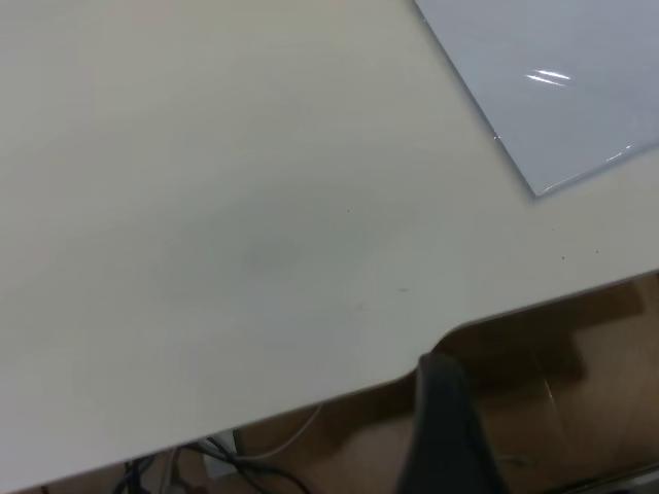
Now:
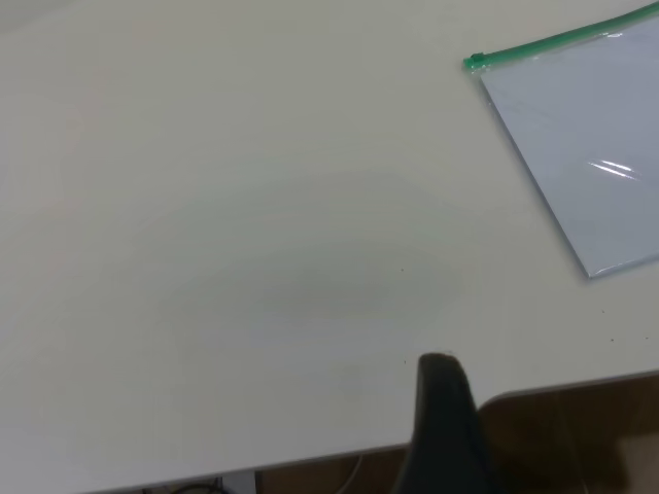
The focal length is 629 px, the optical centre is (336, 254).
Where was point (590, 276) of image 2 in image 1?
[537, 195]
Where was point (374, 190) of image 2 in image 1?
[309, 129]
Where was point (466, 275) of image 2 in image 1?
[414, 209]
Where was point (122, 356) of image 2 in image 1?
[64, 337]
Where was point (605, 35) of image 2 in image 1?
out of view
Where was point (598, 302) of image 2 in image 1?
[547, 221]
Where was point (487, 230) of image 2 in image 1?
[430, 159]
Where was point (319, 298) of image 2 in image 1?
[266, 252]
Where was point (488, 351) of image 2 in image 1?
[442, 285]
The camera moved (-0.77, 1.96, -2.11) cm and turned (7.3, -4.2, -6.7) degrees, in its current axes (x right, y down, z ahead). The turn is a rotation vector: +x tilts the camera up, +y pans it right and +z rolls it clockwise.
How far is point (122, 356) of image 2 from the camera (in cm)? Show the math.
Match in image 1: (64, 337)
Lens distortion: small
With the camera's turn undone = (64, 337) rotated by (-7.3, 4.2, 6.7) degrees = (100, 387)
Disparity in y = 387 − 356 = 31 px
Pixels from centre = 387 − 254 = 133 px
Depth = (focal length × move down − pixels from centre × move ahead) ÷ disparity = (629 × 1.96 − 133 × (-2.11)) ÷ 31 = (1232.84 − (-280.63)) ÷ 31 = 1513.47 ÷ 31 = 48.8 cm
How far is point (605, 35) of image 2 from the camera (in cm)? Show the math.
Match in image 1: out of view, so can't triangulate
Estimated depth ≈ 58.8 cm
